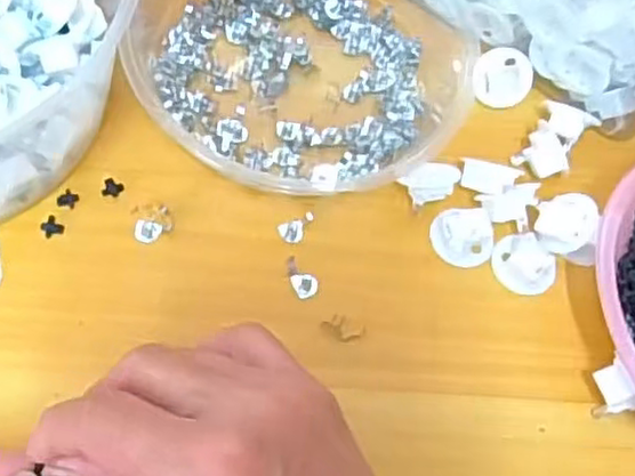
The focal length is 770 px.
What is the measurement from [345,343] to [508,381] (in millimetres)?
81

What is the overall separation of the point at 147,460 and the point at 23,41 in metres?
0.246

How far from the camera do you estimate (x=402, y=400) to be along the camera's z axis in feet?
1.194

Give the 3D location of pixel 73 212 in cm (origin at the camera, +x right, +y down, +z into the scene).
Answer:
(-12.2, -1.3, 37.9)

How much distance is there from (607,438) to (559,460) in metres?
0.026

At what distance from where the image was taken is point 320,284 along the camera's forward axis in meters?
0.383

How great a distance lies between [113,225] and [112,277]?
0.029 meters

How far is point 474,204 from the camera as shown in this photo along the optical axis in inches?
16.16

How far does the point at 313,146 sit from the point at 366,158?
0.029 m

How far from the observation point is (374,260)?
39.3 cm

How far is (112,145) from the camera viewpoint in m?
0.397

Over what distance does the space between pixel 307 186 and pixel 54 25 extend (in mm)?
153

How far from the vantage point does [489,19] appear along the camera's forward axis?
17.80 inches

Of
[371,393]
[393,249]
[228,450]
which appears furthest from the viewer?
[393,249]

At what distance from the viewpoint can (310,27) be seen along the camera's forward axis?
0.450 meters

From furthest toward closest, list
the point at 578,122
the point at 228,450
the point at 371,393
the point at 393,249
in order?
the point at 578,122 → the point at 393,249 → the point at 371,393 → the point at 228,450

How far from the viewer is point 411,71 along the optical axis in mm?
442

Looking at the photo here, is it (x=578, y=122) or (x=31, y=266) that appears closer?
(x=31, y=266)

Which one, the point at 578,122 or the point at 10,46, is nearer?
the point at 10,46

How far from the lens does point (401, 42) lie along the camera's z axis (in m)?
0.449

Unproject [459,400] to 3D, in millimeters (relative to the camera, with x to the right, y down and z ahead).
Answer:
(67, 76, 369)

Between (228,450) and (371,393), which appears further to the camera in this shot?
(371,393)

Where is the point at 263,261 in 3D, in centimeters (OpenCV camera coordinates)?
(-2.7, 1.2, 38.4)
